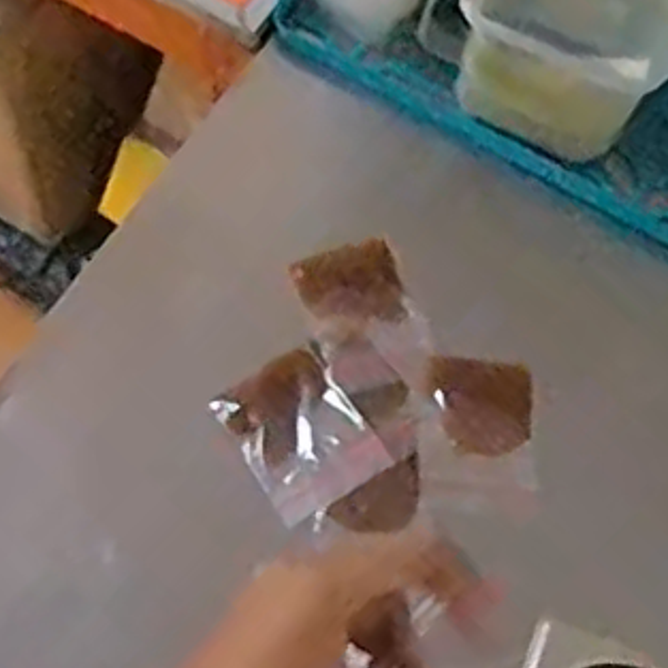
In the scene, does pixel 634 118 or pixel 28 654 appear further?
pixel 634 118

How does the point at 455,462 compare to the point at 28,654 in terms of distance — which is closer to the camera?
the point at 28,654

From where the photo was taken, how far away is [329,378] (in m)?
0.70

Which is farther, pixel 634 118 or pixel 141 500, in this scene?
pixel 634 118

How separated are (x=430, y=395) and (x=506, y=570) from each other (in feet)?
0.37

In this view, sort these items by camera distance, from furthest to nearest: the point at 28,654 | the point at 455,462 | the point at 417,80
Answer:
1. the point at 417,80
2. the point at 455,462
3. the point at 28,654

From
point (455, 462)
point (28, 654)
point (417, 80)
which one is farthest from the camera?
point (417, 80)

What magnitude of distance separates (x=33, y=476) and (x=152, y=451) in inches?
2.75

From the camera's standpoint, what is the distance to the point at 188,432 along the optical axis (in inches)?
27.71

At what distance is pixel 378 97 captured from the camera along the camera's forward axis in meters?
0.85

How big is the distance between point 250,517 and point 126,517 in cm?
7.1

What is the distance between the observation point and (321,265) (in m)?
0.74

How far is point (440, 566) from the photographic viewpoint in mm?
457

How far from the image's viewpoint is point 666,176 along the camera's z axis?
79.1cm

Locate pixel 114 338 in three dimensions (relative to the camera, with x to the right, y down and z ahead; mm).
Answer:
(-132, 3, 724)

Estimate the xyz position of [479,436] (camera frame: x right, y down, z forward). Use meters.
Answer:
(0.086, 0.061, 0.715)

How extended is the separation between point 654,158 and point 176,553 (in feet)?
1.29

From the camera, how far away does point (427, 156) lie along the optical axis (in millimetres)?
854

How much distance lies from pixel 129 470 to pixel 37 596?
0.288 feet

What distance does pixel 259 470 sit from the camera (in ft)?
2.25

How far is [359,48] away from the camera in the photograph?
0.83 meters

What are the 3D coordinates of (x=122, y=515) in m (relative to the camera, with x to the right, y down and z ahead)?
(-0.121, 0.104, 0.679)
